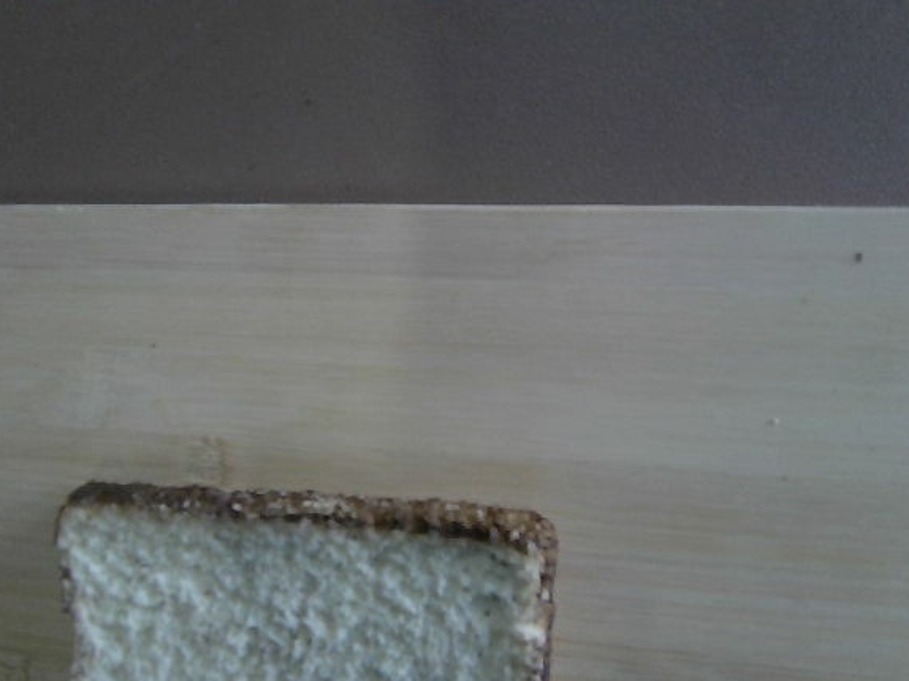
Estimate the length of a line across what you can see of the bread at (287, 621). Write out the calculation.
Real span: about 10.7 cm
Endpoints: (75, 621), (551, 621)
Span in the image = 551 - 75 = 476 px
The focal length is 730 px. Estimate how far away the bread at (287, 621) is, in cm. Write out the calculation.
Depth = focal length * real span / span in the image = 730 * 10.7 / 476 = 16.4 cm
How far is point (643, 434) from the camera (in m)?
0.16
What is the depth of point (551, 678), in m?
0.16
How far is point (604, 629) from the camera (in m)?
0.16
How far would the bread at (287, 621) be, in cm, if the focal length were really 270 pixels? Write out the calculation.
Depth = focal length * real span / span in the image = 270 * 10.7 / 476 = 6.1 cm
